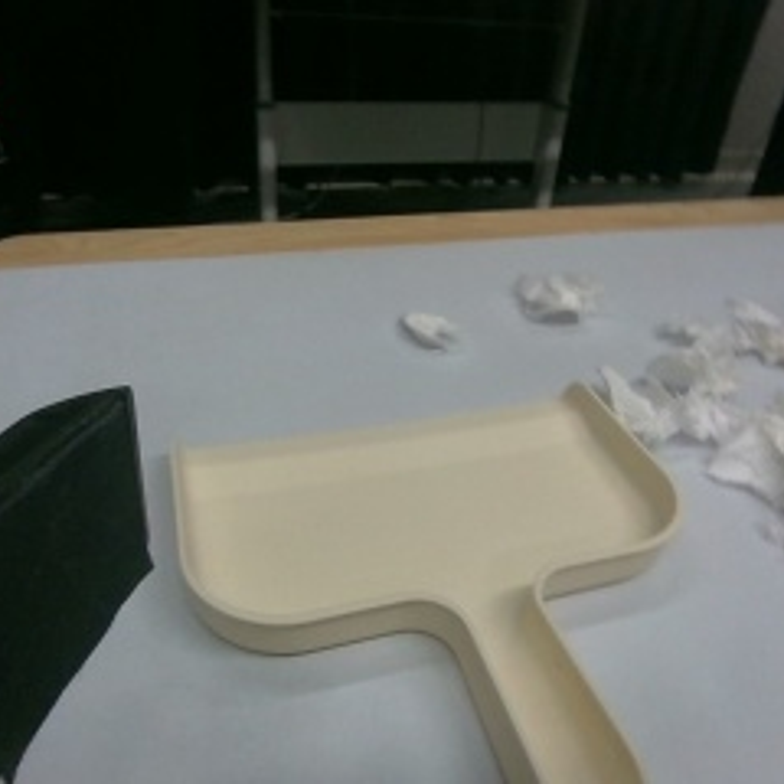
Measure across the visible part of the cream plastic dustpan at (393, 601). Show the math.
Real size ≈ 12.9 cm
Opposite edges: (205, 617), (609, 583)
Size in the image = √((609 - 205)² + (617 - 583)²) = 405 px
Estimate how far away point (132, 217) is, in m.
1.82
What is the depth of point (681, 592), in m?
0.24
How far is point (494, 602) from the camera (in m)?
0.23
